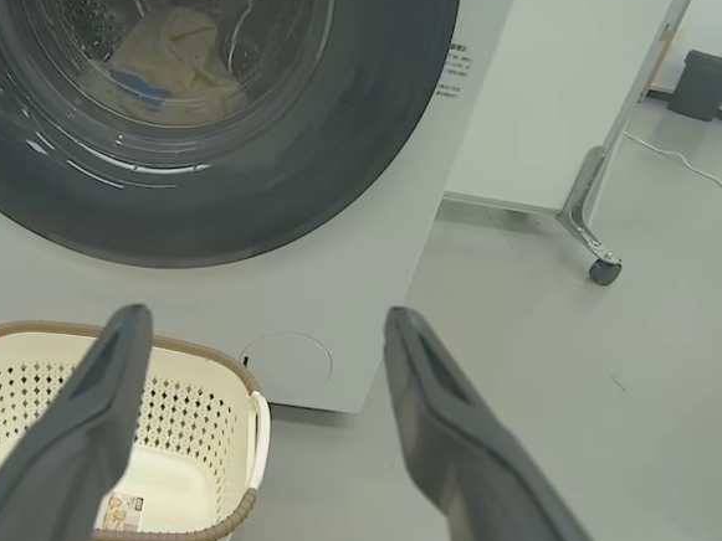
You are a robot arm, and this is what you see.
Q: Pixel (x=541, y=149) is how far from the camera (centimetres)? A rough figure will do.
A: I'd say 132 cm.
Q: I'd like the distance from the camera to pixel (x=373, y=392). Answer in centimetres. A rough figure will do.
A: Roughly 81 cm from the viewpoint.
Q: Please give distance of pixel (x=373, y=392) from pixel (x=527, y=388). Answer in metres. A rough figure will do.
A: 0.25 m
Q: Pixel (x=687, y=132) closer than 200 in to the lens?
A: yes
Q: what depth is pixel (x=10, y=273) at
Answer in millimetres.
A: Roughly 564 mm.
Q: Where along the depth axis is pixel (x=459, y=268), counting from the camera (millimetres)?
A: Roughly 1199 mm from the viewpoint.
